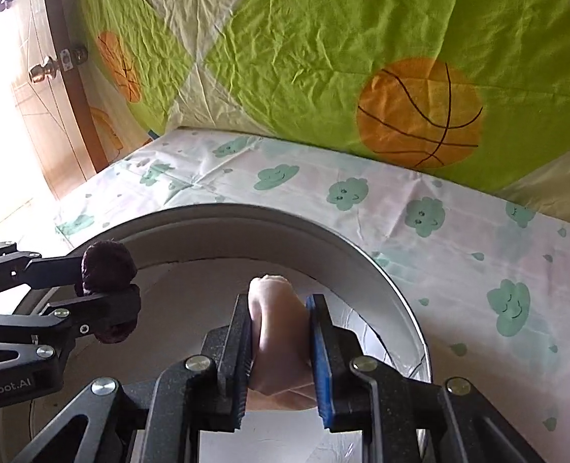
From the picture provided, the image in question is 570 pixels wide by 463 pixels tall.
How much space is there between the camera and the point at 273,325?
100mm

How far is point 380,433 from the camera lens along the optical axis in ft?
0.166

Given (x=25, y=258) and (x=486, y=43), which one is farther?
(x=486, y=43)

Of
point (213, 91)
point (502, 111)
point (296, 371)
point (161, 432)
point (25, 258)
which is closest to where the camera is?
point (161, 432)

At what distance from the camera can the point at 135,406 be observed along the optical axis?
63 millimetres

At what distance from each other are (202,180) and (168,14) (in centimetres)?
27.1

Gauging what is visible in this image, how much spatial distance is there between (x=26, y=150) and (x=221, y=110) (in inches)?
53.73

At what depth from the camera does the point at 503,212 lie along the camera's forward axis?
0.291 m

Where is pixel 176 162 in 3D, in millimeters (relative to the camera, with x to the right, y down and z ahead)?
(-165, -104, 447)

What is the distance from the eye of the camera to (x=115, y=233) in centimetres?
22.3

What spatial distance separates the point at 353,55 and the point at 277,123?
0.158m

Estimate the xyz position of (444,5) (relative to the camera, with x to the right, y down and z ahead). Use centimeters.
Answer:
(14.8, -20.4, 20.1)

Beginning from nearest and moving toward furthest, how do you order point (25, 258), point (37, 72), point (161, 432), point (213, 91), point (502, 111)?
point (161, 432)
point (25, 258)
point (502, 111)
point (213, 91)
point (37, 72)

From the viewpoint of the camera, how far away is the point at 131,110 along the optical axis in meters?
0.610

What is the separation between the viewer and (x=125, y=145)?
734 millimetres

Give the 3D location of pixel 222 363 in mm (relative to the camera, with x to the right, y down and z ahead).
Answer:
(-17, 36, 79)

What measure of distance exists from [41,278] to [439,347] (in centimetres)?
26.4

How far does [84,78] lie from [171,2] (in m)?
0.400

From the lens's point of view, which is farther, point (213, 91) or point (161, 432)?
point (213, 91)

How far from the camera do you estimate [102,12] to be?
0.419 m

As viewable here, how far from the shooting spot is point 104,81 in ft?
1.915

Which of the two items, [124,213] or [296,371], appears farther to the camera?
[124,213]

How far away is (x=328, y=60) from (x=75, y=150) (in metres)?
0.743
